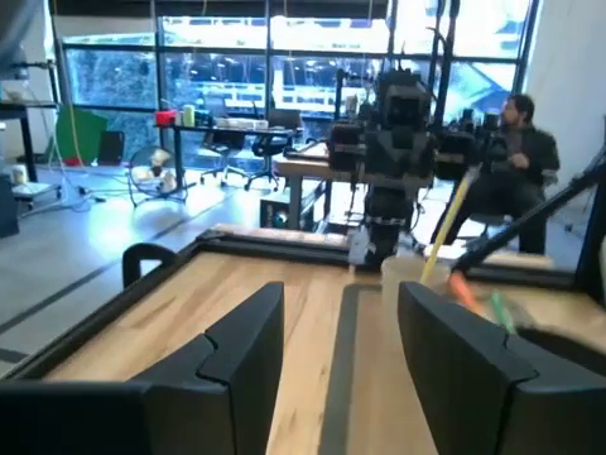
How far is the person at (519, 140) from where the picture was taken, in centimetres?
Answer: 256
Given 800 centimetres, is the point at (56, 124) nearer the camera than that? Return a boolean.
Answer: true
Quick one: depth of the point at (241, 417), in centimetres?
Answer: 6
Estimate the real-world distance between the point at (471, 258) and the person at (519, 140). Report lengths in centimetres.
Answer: 218
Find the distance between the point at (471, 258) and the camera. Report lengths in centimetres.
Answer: 75
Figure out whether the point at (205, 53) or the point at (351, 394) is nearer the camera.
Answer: point at (351, 394)
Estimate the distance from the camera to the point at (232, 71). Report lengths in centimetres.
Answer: 419
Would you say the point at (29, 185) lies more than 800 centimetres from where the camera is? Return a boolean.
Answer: false
